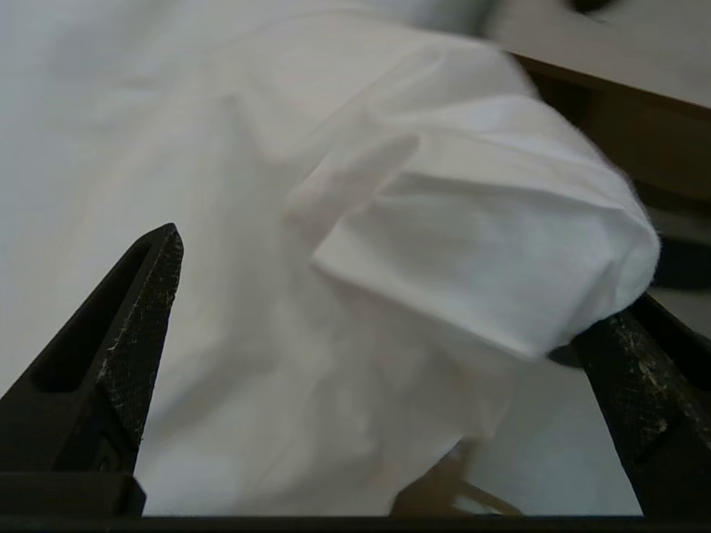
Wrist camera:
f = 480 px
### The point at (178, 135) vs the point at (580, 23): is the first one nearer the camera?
Yes

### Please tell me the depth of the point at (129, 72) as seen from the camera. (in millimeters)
337 millimeters

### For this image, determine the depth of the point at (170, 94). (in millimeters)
338 millimeters

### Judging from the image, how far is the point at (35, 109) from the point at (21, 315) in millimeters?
151 millimeters

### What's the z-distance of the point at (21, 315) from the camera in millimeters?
340 millimeters

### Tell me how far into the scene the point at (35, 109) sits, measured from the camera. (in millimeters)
329 millimeters

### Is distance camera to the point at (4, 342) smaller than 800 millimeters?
Yes

